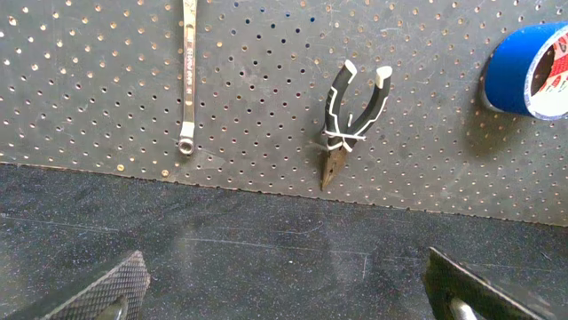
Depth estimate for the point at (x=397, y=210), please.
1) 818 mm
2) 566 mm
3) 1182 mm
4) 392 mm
4)

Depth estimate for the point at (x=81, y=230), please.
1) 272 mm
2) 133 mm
1)

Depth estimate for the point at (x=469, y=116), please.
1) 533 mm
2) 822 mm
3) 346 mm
3)

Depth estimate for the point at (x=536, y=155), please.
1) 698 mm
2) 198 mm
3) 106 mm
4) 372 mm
4)

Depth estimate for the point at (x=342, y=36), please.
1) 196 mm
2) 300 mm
2)

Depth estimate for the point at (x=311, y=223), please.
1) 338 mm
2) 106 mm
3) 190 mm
1)

